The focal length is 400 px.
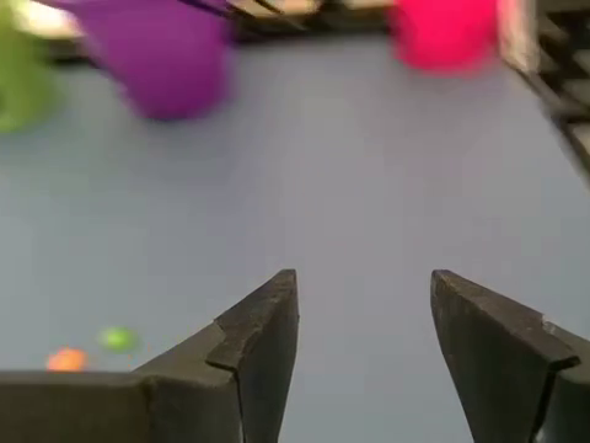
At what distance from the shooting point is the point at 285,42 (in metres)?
0.53

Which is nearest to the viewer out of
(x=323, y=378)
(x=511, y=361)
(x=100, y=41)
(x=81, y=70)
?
(x=511, y=361)

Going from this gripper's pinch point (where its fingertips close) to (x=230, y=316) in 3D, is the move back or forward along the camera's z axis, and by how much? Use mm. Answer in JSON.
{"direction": "back", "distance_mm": 29}

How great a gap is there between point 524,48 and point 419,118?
164mm

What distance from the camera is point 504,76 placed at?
15.96 inches

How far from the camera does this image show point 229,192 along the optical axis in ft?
1.12

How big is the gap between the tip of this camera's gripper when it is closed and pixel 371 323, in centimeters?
14.2

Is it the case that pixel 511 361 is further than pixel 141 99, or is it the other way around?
pixel 141 99

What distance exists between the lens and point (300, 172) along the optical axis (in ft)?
1.14

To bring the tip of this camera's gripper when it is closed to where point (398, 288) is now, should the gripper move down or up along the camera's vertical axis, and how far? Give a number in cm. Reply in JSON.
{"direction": "down", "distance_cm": 2.3}

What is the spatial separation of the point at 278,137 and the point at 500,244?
0.727ft

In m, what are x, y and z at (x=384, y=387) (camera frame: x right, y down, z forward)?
(0.049, 0.091, 0.213)

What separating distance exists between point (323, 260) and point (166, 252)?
0.12 metres

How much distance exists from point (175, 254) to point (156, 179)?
3.79 inches

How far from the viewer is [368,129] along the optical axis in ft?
1.23

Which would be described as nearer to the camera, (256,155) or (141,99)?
(256,155)

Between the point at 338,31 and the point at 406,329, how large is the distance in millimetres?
418

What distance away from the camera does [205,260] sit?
0.967ft

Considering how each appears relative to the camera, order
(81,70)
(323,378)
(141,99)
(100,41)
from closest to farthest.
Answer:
(323,378) < (100,41) < (141,99) < (81,70)

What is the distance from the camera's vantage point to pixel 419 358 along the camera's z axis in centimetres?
22.1

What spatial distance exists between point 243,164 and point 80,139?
19.3 cm

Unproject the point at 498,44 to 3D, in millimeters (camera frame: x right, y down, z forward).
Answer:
(232, -202, 436)

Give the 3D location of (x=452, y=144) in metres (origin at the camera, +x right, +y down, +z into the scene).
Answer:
(0.140, -0.068, 0.343)

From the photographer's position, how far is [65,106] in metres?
0.49

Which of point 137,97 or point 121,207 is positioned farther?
point 137,97

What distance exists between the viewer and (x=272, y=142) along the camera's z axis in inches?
15.08

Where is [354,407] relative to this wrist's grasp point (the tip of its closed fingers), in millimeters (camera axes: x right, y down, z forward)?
(13, 79, 101)
